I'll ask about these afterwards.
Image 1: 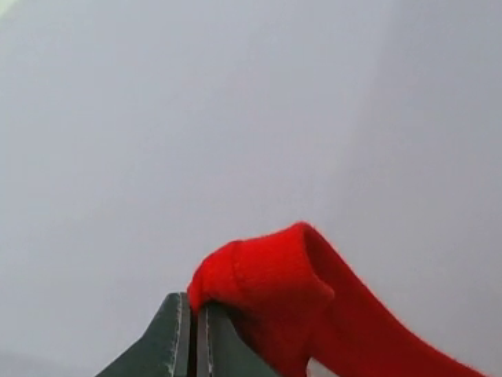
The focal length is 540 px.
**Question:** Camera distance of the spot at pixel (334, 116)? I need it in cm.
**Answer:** about 39.0 centimetres

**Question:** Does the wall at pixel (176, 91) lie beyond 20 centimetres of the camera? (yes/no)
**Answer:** yes

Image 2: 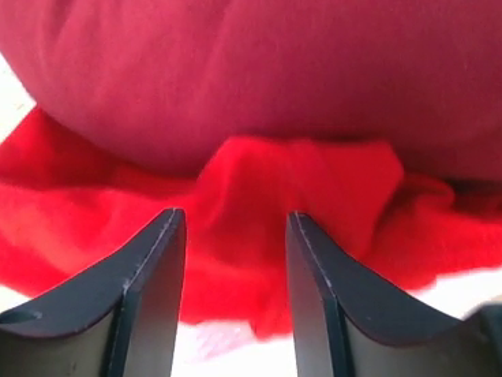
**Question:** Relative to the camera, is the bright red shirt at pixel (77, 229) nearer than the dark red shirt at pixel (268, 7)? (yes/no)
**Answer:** no

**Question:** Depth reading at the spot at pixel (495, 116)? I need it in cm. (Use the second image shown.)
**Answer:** about 12.6 centimetres

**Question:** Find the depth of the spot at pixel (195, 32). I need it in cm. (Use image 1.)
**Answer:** about 39.2 centimetres

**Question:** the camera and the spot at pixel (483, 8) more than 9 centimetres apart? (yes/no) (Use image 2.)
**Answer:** yes

